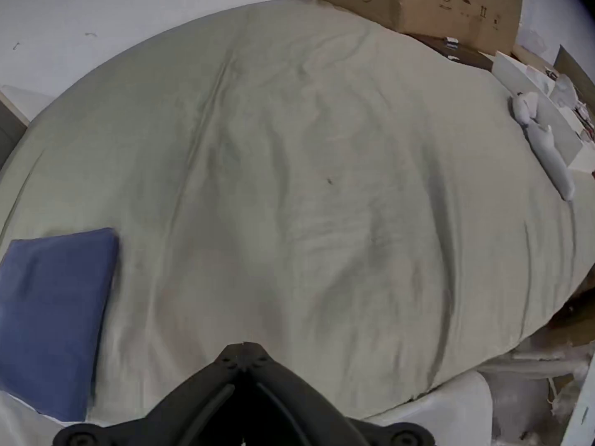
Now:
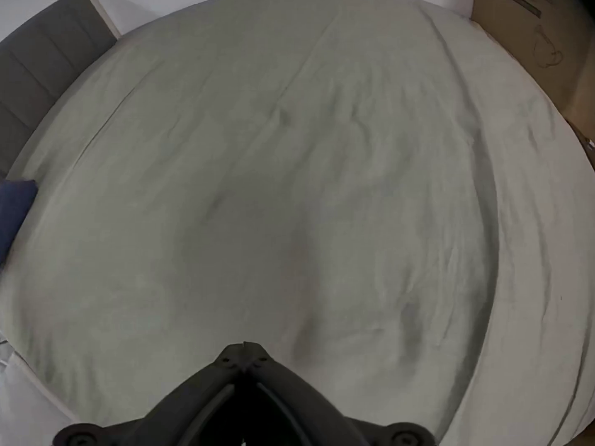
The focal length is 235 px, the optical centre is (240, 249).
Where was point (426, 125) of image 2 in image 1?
[163, 128]
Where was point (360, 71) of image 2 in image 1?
[136, 111]
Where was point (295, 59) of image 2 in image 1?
[103, 122]
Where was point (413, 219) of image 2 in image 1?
[129, 200]
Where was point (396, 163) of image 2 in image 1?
[129, 170]
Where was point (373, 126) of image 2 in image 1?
[125, 152]
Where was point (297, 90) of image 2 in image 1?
[94, 149]
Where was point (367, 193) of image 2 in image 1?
[108, 198]
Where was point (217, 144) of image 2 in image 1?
[54, 203]
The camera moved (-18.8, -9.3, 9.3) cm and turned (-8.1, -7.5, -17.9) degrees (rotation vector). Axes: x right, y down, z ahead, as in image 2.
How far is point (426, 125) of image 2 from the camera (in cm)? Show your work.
Same point in image 1: (163, 128)
Lens distortion: too large to triangulate
Depth ≈ 16.0 cm
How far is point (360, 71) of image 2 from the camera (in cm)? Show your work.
Same point in image 1: (136, 111)
Lens distortion: too large to triangulate
Depth ≈ 20.3 cm
